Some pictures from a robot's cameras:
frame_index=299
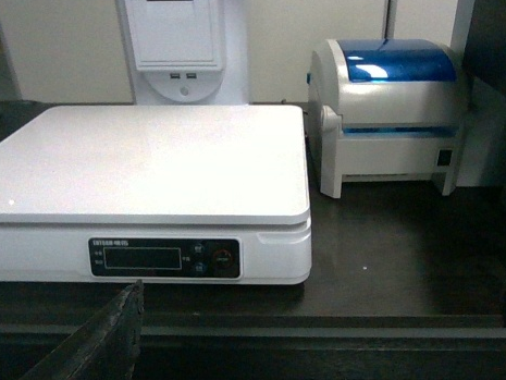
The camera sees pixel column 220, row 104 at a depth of 69.3 cm.
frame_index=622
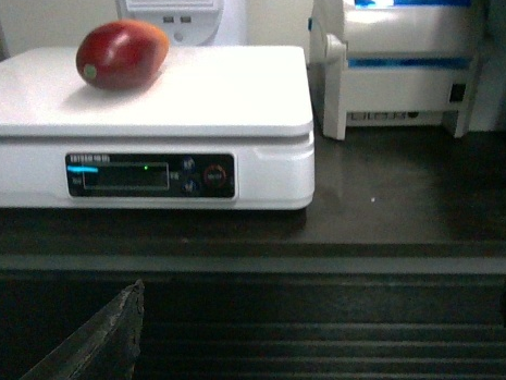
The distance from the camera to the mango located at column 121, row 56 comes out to 37.0 cm.
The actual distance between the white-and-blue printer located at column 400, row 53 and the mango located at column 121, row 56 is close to 28.2 cm.
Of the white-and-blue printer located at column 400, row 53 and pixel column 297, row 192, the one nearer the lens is pixel column 297, row 192.
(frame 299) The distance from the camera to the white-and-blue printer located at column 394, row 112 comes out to 49.5 cm.
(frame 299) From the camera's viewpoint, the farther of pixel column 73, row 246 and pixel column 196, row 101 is pixel column 196, row 101.
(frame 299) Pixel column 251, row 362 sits 40.3 cm from the camera.
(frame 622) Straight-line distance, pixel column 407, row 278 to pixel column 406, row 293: 1.6 cm.
